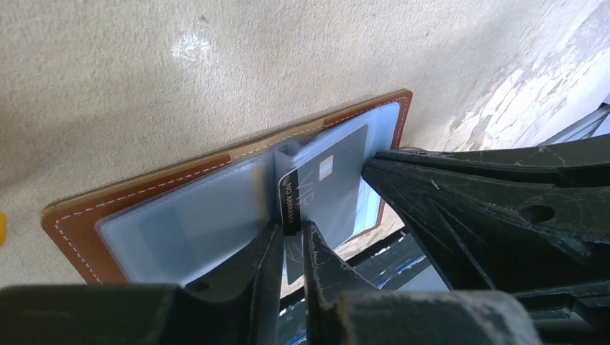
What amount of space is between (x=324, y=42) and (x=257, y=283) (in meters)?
0.085

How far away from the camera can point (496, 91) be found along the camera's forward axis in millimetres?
225

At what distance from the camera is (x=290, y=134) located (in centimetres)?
12.7

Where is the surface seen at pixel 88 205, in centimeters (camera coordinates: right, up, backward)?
(-6.7, -0.9, -9.3)

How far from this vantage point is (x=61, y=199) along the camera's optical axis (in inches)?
3.54

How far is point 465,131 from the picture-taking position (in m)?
0.234

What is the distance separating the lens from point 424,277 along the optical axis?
1.345 feet

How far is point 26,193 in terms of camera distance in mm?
84

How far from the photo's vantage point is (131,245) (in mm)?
105

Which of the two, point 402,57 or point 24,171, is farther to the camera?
point 402,57

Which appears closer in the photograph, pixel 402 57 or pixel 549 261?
pixel 549 261

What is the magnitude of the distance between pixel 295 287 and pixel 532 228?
6.20 inches

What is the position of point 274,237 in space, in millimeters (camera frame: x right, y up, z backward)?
(-13, -24, -117)

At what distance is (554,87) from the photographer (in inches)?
11.82

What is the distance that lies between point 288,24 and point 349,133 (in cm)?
5.7

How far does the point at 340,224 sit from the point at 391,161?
0.051 m

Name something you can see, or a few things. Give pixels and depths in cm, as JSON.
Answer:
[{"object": "sleeve", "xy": [338, 164], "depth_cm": 14.8}]

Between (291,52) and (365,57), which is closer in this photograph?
(291,52)
